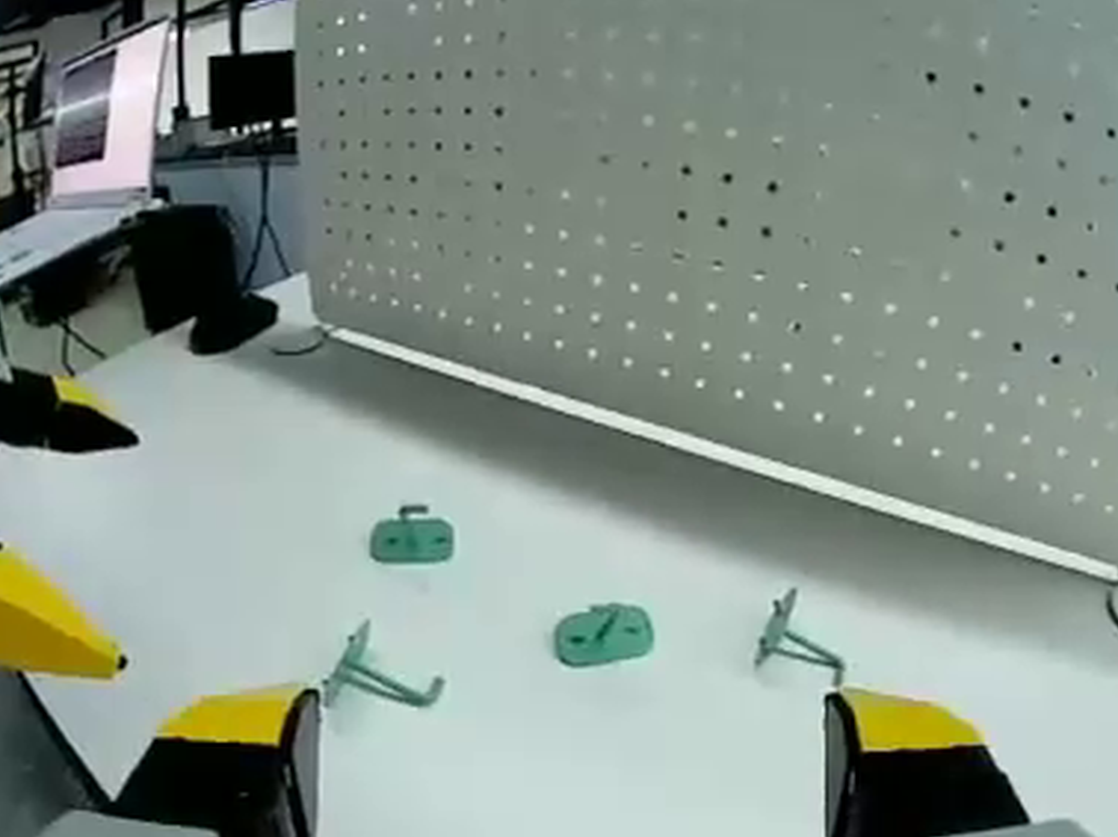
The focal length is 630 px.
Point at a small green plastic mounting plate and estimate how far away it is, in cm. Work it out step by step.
Location: (613, 631)
Edge pixels: (553, 641), (653, 627)
Size in the image = sqrt((653 - 553)**2 + (641 - 627)**2) = 101 px
Physical size ~ 4.5 cm
Distance from the camera = focal length * physical size / size in the image = 630 * 4.5 / 101 = 28.1 cm
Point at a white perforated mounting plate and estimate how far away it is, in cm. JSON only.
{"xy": [873, 178], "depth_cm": 28.2}
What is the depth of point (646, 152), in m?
0.34
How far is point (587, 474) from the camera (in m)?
0.39
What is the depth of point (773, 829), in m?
0.19
